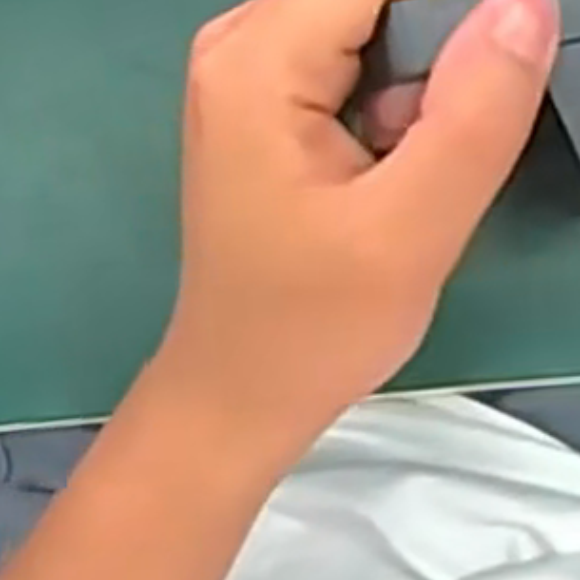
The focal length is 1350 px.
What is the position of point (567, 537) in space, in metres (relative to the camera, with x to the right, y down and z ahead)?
(0.087, 0.077, 0.449)

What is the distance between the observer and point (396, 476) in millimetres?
445

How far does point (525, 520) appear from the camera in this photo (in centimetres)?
45.0

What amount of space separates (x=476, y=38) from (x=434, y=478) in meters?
0.231

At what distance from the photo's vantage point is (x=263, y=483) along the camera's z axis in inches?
11.83

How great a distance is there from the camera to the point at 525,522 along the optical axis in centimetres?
45.0

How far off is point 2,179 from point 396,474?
6.79 inches

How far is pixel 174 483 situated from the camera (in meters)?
0.299

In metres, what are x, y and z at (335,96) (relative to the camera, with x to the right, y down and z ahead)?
(0.009, -0.037, 0.256)

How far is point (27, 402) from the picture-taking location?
34.9 cm

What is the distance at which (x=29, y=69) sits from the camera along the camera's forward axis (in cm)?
34.1

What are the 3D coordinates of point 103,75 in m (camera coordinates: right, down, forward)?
(-0.048, -0.055, 0.342)

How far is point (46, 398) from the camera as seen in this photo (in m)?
0.348

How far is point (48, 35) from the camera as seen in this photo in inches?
13.43

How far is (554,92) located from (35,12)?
0.149 meters

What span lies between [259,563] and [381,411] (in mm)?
65
